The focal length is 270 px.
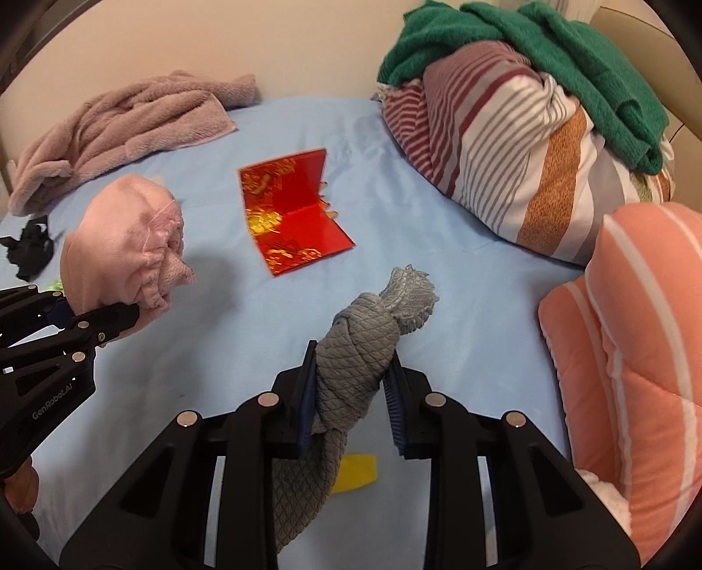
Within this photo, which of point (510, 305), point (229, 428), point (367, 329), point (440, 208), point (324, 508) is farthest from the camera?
point (440, 208)

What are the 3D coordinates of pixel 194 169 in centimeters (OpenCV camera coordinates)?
(-23.8, -17.2, 33.4)

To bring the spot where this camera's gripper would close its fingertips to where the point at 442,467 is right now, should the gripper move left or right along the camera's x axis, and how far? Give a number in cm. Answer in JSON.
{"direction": "right", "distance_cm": 1.9}

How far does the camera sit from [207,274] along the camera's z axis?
9.14 inches

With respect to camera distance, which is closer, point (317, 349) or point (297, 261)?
point (317, 349)

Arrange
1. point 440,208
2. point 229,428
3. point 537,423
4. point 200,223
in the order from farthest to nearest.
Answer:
point 440,208 > point 200,223 > point 537,423 > point 229,428

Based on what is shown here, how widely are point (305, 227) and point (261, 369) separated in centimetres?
15.2

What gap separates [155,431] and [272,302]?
15.2 cm

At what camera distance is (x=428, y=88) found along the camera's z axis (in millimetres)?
290

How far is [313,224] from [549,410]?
30.5cm

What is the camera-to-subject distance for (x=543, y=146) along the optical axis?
0.188 m

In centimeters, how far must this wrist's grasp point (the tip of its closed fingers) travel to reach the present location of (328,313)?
9.7

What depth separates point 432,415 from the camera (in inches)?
2.68

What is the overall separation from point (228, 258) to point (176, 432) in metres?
0.215

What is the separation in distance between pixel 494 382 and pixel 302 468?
0.595ft

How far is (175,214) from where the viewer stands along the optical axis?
0.441 ft

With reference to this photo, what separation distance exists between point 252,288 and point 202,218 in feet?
0.413

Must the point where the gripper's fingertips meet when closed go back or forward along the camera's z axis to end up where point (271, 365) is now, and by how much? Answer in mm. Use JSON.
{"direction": "forward", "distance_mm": 63}

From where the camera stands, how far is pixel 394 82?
0.353m

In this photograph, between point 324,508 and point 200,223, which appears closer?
point 324,508

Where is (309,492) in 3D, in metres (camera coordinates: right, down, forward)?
(-0.016, 0.079, 0.078)

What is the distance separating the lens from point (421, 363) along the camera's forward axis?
20.4cm

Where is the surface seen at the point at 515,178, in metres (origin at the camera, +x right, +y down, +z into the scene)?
(0.165, -0.105, 0.219)

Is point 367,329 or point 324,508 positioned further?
point 324,508

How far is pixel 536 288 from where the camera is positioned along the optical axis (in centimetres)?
26.2

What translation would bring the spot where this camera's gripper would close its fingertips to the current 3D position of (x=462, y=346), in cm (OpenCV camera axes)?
(9.5, 1.8, 8.6)

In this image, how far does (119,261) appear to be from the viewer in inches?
4.05
